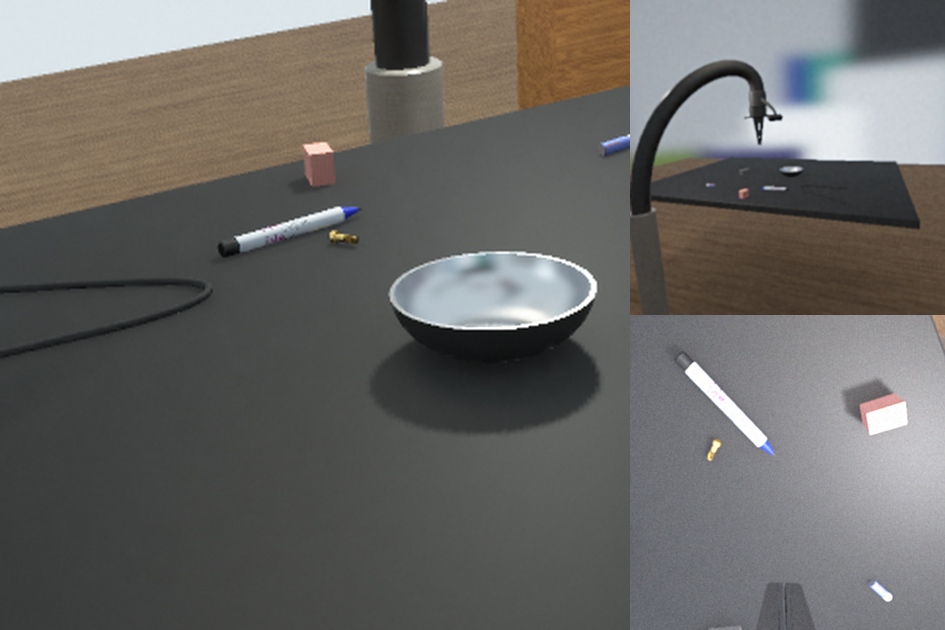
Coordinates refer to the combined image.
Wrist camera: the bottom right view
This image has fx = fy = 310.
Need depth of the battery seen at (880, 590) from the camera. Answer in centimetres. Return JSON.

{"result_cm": 44.6}

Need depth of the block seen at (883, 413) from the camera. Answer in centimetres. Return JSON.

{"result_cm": 30.0}

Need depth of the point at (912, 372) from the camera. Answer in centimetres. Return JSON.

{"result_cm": 31.3}

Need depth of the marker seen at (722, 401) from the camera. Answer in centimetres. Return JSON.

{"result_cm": 30.4}

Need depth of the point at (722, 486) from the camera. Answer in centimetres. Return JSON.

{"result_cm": 36.4}

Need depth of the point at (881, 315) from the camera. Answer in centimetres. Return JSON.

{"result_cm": 28.9}

